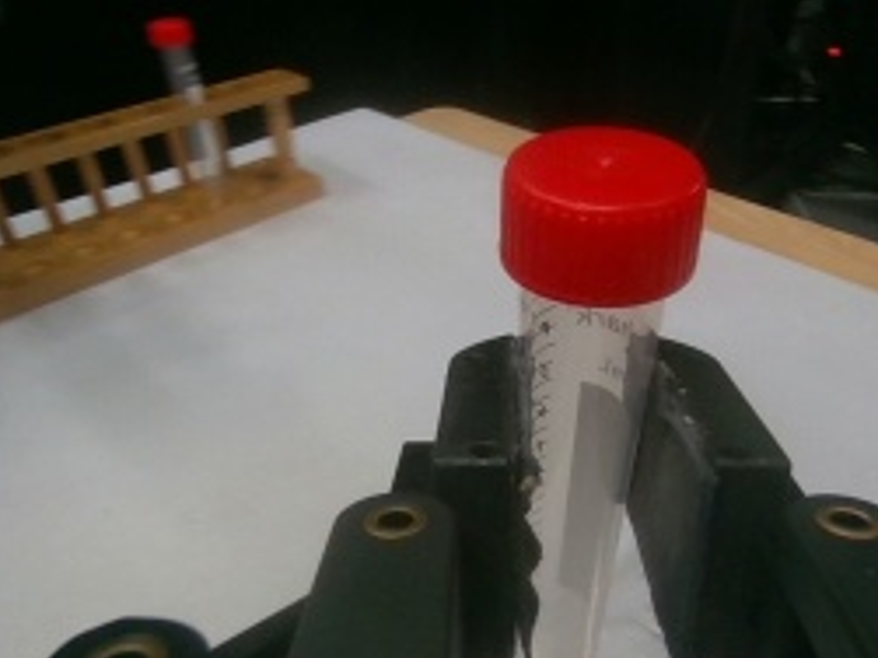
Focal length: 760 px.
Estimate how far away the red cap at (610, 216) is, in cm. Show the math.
Real size ≈ 1.7 cm
Endpoints: (506, 209), (701, 223)
Size in the image = √((701 − 506)² + (223 − 209)²) = 196 px
Depth = focal length × real size / size in the image = 760 × 1.7 / 196 = 6.6 cm
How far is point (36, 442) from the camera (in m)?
0.345
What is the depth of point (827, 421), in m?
0.342
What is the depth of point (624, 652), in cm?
24.9
